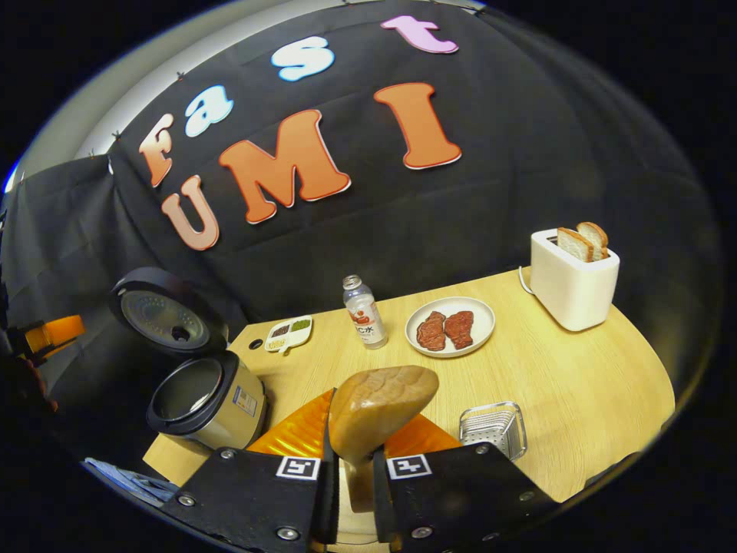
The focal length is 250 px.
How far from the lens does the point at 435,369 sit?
0.416 m

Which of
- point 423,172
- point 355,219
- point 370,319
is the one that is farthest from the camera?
point 355,219

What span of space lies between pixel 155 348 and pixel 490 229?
89.6cm

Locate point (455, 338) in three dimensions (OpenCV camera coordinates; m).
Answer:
(0.176, 0.138, 0.461)

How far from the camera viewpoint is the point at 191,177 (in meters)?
0.625

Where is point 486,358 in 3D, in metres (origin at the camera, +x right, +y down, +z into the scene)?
(0.219, 0.167, 0.396)

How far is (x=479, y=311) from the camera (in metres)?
0.520

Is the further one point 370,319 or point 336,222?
point 336,222

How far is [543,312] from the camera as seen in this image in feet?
1.451

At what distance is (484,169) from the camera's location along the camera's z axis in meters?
0.545

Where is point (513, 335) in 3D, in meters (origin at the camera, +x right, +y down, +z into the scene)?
(0.290, 0.129, 0.421)

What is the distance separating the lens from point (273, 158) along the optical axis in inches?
23.32

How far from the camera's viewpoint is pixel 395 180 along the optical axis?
598 millimetres

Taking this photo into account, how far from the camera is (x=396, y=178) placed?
0.596 metres

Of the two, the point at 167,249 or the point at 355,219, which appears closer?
the point at 355,219

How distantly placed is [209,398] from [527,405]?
0.476 m

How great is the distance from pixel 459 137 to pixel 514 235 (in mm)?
342

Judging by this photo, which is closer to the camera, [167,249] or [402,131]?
[402,131]

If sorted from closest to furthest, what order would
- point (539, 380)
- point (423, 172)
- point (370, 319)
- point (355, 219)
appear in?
point (539, 380)
point (370, 319)
point (423, 172)
point (355, 219)

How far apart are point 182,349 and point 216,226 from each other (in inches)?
20.43

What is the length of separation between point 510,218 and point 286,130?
67.8 centimetres

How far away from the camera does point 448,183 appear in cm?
58.2

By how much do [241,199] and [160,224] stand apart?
44.5cm
